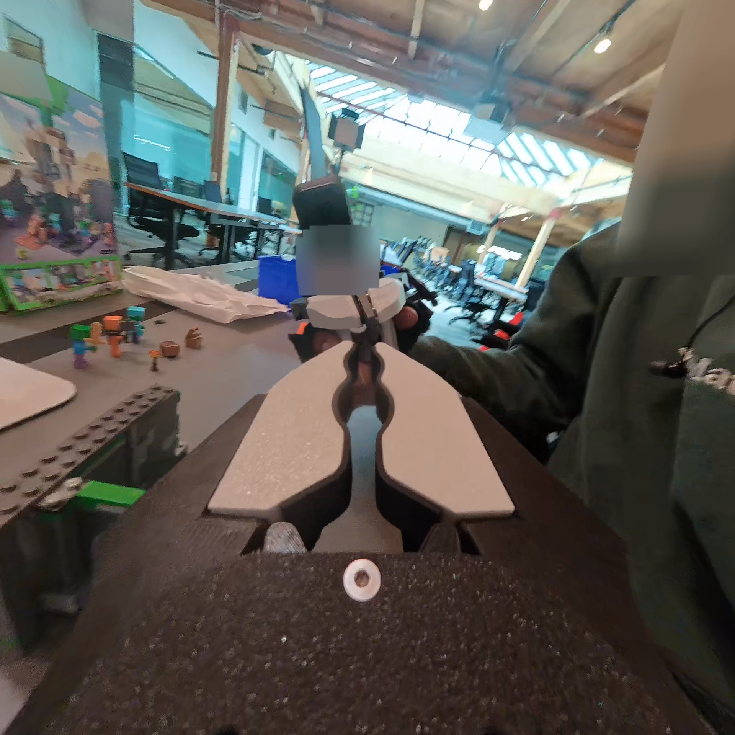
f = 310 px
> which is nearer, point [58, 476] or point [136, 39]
point [58, 476]
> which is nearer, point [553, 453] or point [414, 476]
point [414, 476]
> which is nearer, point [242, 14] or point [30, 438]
point [30, 438]
